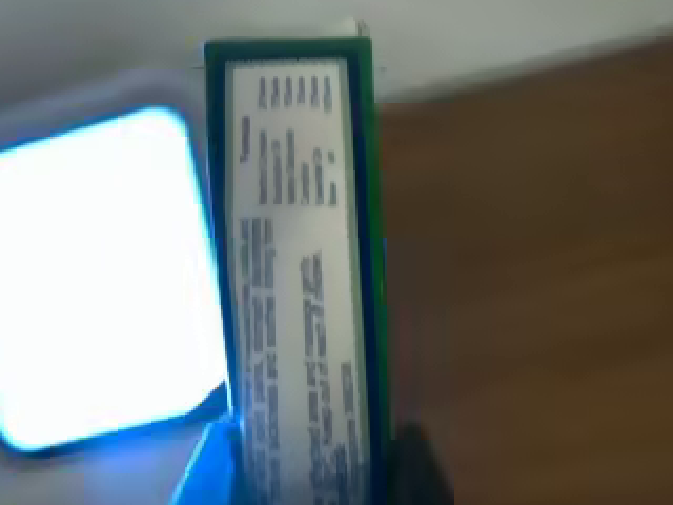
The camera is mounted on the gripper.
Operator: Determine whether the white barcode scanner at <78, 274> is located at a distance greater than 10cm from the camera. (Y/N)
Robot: Y
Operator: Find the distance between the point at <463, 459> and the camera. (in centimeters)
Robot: 21.1
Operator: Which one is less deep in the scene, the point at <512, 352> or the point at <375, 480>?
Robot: point at <375, 480>
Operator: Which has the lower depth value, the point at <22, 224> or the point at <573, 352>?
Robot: point at <22, 224>
